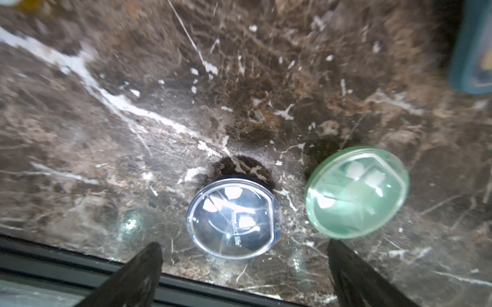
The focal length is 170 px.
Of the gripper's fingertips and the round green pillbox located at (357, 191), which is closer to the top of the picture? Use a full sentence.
The round green pillbox located at (357, 191) is nearer the top of the picture than the gripper's fingertips.

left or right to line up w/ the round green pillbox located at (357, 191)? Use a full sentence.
In the photo, the round green pillbox located at (357, 191) is found to the right of the gripper.

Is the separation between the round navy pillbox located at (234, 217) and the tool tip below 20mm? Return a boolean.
False

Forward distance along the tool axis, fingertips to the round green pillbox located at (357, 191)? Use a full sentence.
The fingertips would draw even with the round green pillbox located at (357, 191) after a forward move of 4.8cm.

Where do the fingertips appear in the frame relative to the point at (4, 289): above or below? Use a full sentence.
The fingertips appear above the point at (4, 289) in the frame.

